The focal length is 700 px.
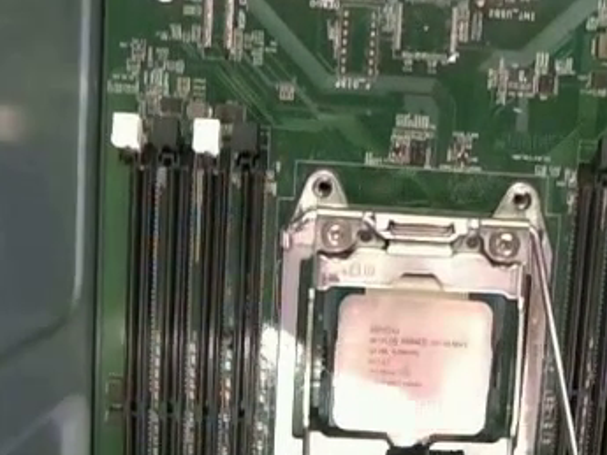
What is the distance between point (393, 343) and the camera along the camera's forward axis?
19.3 centimetres

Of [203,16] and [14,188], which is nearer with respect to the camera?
[14,188]

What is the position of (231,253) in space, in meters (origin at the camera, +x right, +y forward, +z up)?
(-0.020, 0.201, -0.007)

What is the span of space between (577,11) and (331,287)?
0.104m

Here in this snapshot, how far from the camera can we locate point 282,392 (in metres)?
0.205

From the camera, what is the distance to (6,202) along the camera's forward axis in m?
0.162

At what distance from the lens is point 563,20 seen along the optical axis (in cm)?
18.6

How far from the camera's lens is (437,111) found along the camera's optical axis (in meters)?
0.193

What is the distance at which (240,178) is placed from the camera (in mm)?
198

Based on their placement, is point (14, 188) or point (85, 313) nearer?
point (14, 188)

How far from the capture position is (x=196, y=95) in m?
0.199

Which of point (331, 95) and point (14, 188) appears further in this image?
point (331, 95)

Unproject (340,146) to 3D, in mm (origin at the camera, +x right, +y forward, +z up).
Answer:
(11, 197, 23)

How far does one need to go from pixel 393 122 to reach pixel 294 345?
2.75 inches

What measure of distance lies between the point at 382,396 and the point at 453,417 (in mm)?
21

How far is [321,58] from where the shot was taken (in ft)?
0.637

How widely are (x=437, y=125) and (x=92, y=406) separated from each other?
13.0cm

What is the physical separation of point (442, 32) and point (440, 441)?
0.115 meters

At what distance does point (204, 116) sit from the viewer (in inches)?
7.75

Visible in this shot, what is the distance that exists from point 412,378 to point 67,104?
11.8cm

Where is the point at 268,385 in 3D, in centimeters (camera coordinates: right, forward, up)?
(-1.0, 20.6, -4.6)
